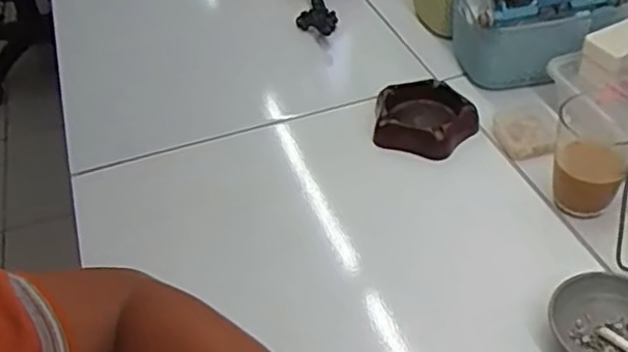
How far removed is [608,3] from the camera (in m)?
0.65

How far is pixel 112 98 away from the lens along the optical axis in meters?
1.52

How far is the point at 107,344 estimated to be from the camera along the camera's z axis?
0.43 metres

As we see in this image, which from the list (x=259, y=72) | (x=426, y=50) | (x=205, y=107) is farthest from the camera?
(x=205, y=107)

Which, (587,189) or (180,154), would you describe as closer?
(587,189)

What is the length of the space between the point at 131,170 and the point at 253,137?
130 millimetres

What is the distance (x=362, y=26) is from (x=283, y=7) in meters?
0.17

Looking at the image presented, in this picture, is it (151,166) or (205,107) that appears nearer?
(151,166)

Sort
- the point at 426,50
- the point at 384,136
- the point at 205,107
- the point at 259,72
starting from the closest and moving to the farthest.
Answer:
the point at 384,136 < the point at 426,50 < the point at 259,72 < the point at 205,107

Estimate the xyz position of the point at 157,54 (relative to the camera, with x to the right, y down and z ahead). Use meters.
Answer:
(-0.321, -0.249, 1.360)

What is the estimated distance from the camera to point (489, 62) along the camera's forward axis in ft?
2.28

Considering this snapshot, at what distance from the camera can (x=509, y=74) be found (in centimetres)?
70.0

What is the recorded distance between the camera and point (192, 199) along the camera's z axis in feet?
2.39

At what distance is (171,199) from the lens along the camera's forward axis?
2.366 ft

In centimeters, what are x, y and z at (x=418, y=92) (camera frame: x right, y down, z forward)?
(11.0, -8.8, 70.1)

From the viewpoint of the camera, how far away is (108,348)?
0.43 m

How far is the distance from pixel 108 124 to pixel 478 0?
3.501 feet

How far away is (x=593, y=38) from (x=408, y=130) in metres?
0.20

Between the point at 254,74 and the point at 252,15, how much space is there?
16.9cm

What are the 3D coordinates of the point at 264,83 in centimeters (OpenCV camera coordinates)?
(-9.9, -18.7, 133.9)

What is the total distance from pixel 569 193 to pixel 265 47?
30.71 inches

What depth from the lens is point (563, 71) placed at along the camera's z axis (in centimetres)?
67.5

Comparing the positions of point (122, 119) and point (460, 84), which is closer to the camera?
point (460, 84)
